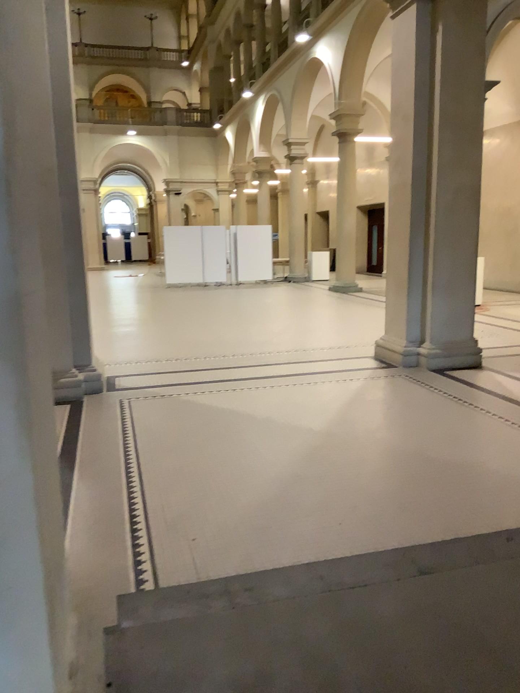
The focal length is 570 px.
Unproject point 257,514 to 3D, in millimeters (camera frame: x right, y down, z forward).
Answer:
(-9, 959, 3133)

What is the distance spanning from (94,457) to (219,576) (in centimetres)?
175

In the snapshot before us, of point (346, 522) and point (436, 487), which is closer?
point (346, 522)

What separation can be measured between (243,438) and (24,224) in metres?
3.26

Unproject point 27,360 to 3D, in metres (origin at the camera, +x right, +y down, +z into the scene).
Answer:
(-0.52, 0.05, 1.28)

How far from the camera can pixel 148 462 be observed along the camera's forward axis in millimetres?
3883

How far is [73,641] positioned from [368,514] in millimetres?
1785

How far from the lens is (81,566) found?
268cm

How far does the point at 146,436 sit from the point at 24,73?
3.52m

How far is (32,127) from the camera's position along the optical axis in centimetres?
126

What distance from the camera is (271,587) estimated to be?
8.19 feet

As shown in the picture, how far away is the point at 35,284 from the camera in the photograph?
1286 mm

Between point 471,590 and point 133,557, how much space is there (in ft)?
5.06

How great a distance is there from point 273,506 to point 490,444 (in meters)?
1.86

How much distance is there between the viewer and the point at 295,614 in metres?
2.32

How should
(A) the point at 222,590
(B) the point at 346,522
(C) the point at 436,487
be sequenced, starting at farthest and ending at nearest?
(C) the point at 436,487 → (B) the point at 346,522 → (A) the point at 222,590

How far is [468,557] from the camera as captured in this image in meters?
2.71

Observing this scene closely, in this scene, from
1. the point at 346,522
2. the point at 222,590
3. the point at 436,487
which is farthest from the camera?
the point at 436,487

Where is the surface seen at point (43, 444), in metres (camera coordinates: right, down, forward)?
(-0.55, 0.27, 1.48)

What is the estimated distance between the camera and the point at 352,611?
2334 mm

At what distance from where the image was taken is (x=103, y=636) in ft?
7.29

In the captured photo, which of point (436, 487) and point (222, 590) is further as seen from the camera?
point (436, 487)
